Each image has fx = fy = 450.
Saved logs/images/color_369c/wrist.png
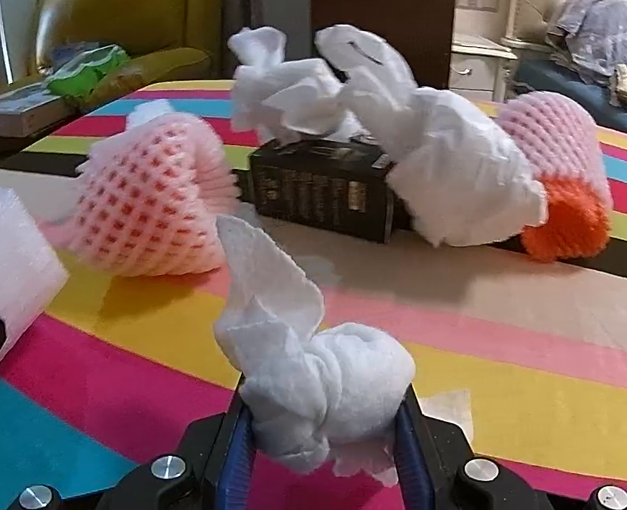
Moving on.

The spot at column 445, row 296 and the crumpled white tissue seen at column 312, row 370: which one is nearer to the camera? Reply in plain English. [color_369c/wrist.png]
The crumpled white tissue seen at column 312, row 370, by the look of it.
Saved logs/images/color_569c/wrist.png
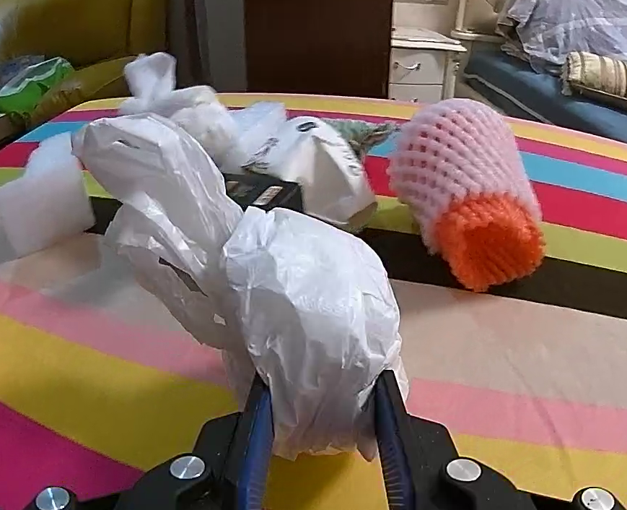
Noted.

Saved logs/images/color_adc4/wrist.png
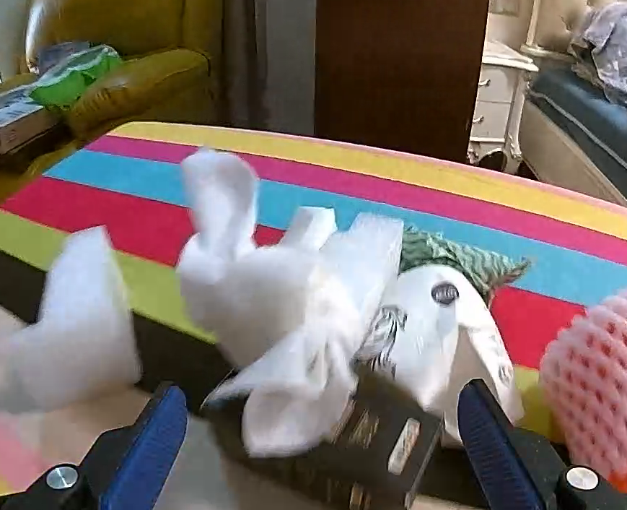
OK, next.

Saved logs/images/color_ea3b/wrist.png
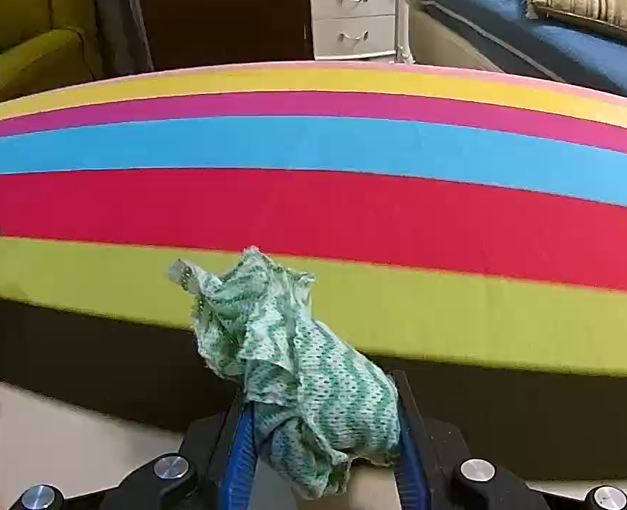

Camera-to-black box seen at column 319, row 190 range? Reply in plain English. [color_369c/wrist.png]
9.3 inches.
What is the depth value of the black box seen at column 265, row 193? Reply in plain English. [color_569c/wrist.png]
Around 8.6 inches.
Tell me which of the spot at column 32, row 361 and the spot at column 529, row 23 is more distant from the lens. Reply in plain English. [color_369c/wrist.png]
The spot at column 529, row 23 lies farther out.
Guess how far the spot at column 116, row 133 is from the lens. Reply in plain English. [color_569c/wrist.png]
It's about 4.9 inches away.
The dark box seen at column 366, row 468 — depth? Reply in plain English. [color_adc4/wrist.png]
Roughly 5.3 inches from the viewpoint.
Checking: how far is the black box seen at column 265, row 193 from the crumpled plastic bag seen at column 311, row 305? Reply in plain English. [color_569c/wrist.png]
They're about 4.7 inches apart.
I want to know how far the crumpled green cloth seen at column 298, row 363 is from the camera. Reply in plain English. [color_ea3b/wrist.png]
Looks like 4.0 inches.
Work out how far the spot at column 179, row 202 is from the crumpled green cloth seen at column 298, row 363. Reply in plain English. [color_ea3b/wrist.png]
6.0 inches
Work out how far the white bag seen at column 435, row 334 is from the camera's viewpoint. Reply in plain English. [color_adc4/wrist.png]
6.7 inches or so.
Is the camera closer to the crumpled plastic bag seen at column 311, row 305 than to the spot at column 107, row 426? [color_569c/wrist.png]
yes
